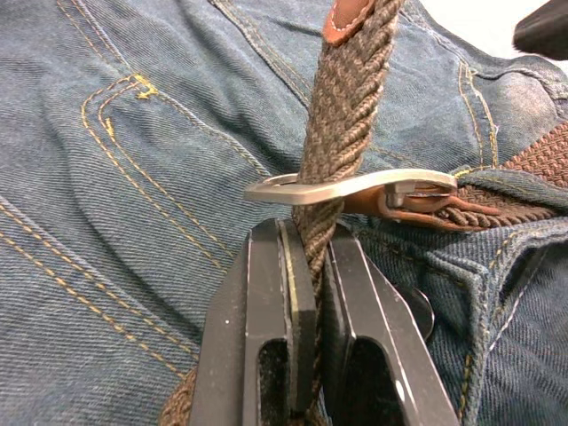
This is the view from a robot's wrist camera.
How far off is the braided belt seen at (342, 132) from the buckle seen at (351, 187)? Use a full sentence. The Euclidean distance from the buckle seen at (351, 187) to the braided belt seen at (342, 132) measures 1.2 centimeters.
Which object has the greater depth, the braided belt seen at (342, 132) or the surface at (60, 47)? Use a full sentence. Of the braided belt seen at (342, 132) and the surface at (60, 47), the more remote from the camera is the surface at (60, 47).
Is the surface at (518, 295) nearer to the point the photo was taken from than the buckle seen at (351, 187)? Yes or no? No
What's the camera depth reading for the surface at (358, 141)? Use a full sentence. By my estimate, the surface at (358, 141) is 6.9 centimeters from the camera.
